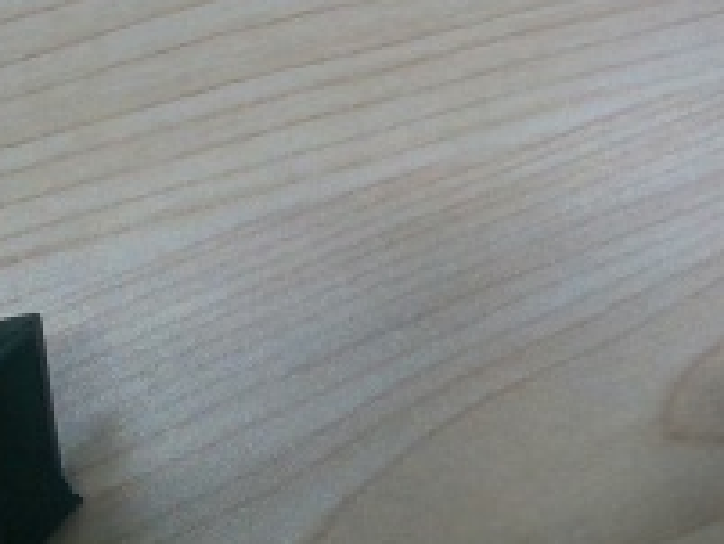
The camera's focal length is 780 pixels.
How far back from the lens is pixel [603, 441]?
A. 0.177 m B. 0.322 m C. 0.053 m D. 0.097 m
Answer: D. 0.097 m
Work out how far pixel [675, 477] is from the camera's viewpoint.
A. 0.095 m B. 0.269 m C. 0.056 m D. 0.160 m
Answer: A. 0.095 m
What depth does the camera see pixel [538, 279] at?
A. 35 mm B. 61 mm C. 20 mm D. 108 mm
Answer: D. 108 mm
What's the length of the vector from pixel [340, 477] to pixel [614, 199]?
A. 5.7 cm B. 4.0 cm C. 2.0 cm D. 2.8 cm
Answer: A. 5.7 cm
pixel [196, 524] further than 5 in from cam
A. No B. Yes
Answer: A. No
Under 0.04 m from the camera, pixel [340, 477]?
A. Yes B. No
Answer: B. No
